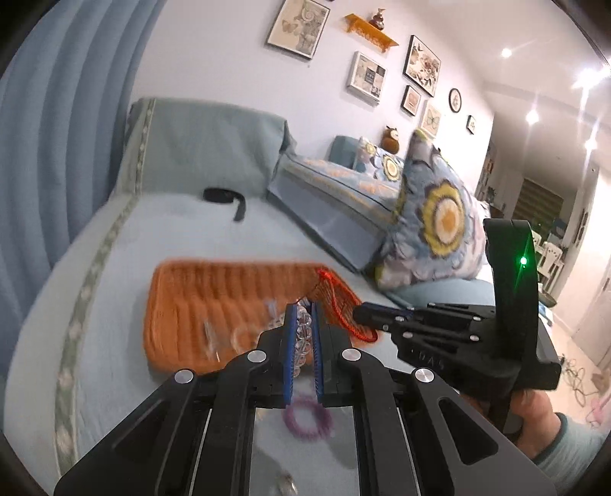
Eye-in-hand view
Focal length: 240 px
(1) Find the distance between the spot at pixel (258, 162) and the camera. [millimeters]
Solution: 1073 mm.
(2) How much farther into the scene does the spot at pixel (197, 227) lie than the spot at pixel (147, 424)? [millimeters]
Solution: 569 mm.
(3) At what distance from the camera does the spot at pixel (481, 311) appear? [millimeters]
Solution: 154 mm.
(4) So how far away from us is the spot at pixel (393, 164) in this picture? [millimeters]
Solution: 1350 mm.
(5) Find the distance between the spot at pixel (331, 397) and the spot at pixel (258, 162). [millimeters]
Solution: 1142 mm.
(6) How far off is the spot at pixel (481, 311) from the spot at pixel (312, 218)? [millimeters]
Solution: 698 mm.
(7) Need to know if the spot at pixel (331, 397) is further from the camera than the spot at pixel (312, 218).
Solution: No.
